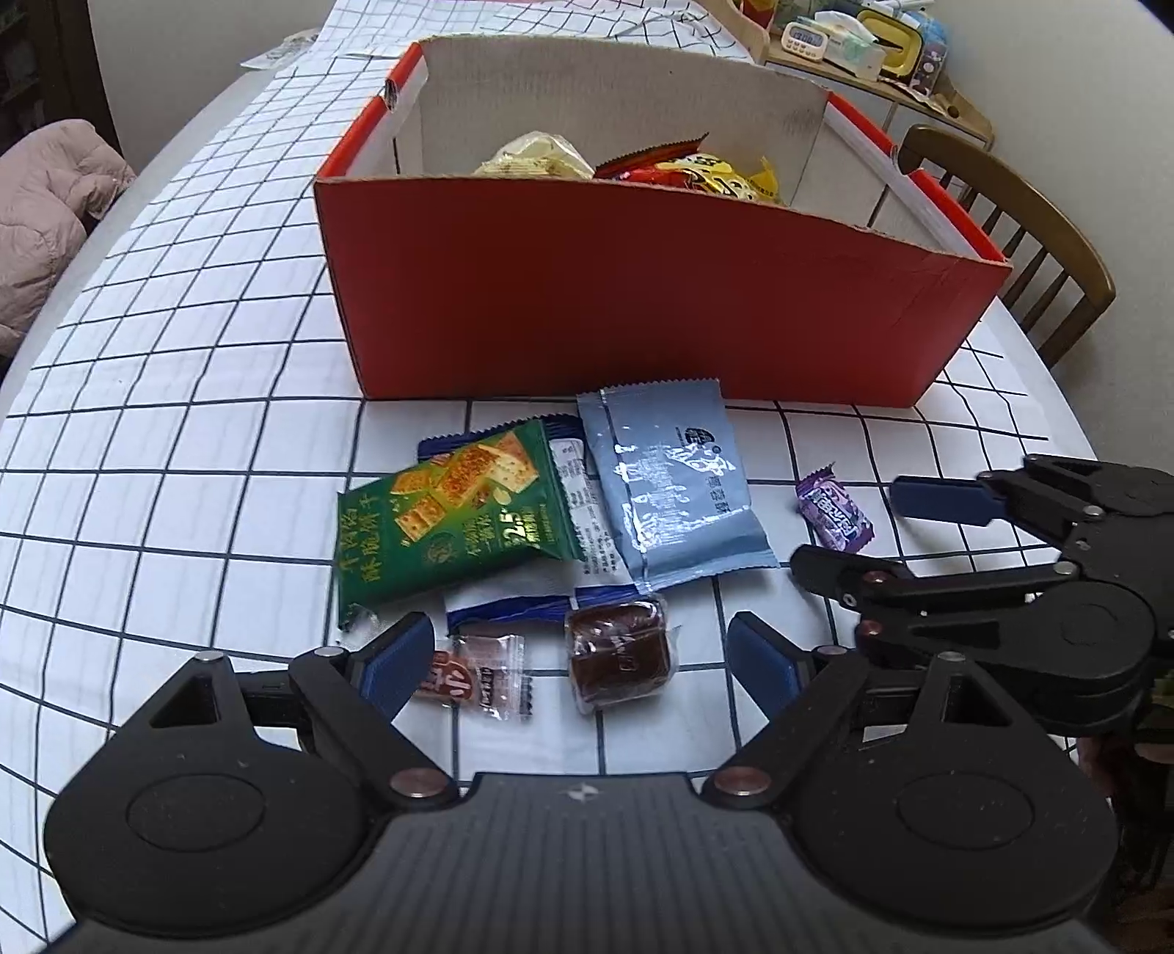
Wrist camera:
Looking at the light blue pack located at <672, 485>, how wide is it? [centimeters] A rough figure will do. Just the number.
5

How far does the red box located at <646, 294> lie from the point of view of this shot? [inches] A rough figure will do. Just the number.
7

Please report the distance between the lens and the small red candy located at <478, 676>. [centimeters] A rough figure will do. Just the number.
17

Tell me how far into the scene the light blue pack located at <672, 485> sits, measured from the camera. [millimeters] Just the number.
198

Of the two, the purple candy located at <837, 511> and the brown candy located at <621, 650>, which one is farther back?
purple candy

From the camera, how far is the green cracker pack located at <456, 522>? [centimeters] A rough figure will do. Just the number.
17

